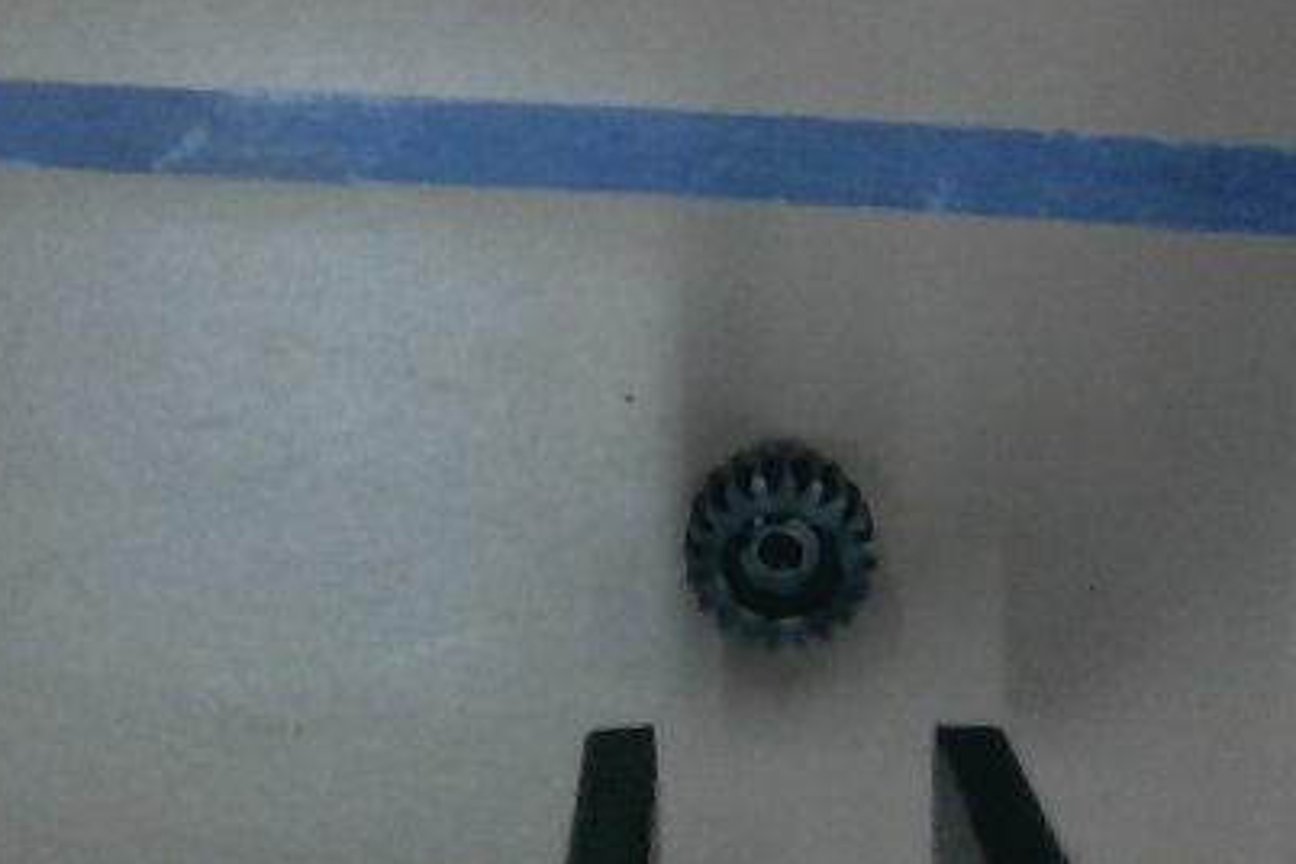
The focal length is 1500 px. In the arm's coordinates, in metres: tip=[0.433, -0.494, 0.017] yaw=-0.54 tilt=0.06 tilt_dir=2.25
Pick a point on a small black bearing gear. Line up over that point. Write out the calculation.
Small black bearing gear: at (775, 540)
Spot straight below the gripper: (791, 731)
Error right in the picture ~ -0.002 m
Error up in the picture ~ 0.026 m
Picture right, in the arm's axes = (cos(yaw), sin(yaw)) = (cos(-0.54), sin(-0.54)) = (0.858, -0.514)
Picture up, in the arm's axes = (-sin(yaw), cos(yaw)) = (0.514, 0.858)
Move = error right * picture right + error up * picture up = -0.002 * (0.858, -0.514) + 0.026 * (0.514, 0.858) = (0.012, 0.023) m
Target = tip + move = (0.433, -0.494) + (0.012, 0.023) = (0.445, -0.471) m
Length of the move = sqrt(0.012**2 + 0.023**2) = 0.026 m
Lined up before the move (within 0.02 m)? 0.026 >= 0.02, so no
